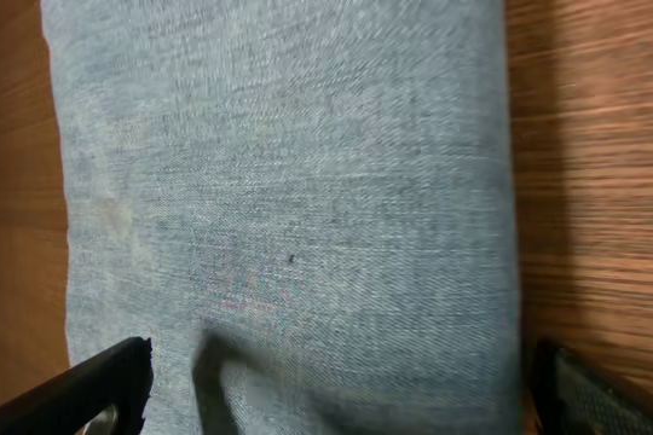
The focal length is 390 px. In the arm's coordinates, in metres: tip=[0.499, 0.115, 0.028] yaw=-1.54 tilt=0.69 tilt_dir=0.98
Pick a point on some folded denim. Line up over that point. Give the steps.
Folded denim: pixel (283, 181)
Going straight down, the gripper lands at: (340, 357)
Error right in the image: about -0.014 m
Error up in the image: about 0.041 m
Image right, in the arm's axes = (cos(yaw), sin(yaw)) = (cos(-1.54), sin(-1.54)) = (0.031, -1.000)
Image up, in the arm's axes = (-sin(yaw), cos(yaw)) = (1.000, 0.031)
Move = error right * image right + error up * image up = -0.014 * (0.031, -1.000) + 0.041 * (1.000, 0.031) = (0.041, 0.015) m
Target = tip + move = (0.499, 0.115) + (0.041, 0.015) = (0.540, 0.130) m
Length of the move = sqrt(0.041^2 + 0.015^2) = 0.044 m
Already lined up (within 0.02 m)? 0.044 >= 0.02, so no
